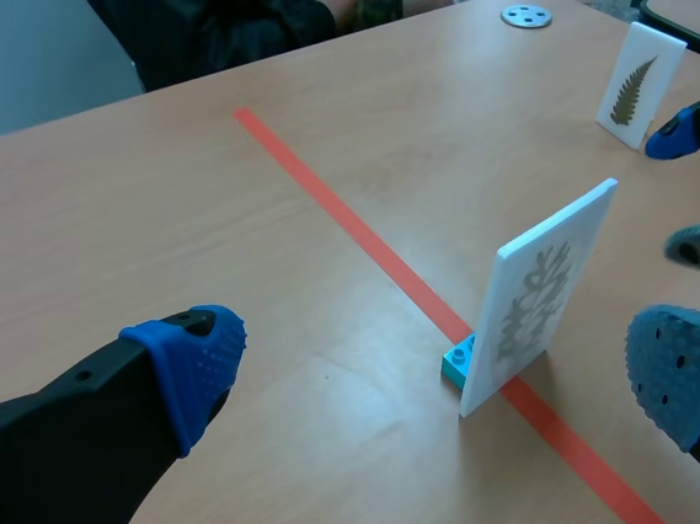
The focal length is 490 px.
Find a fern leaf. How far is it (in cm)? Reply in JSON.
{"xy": [621, 116], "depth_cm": 49.3}
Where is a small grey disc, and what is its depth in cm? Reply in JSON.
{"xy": [529, 17], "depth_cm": 68.9}
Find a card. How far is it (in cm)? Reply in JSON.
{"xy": [648, 60], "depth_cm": 43.7}
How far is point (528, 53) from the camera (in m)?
0.625
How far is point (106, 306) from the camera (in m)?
0.366
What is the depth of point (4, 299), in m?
0.368
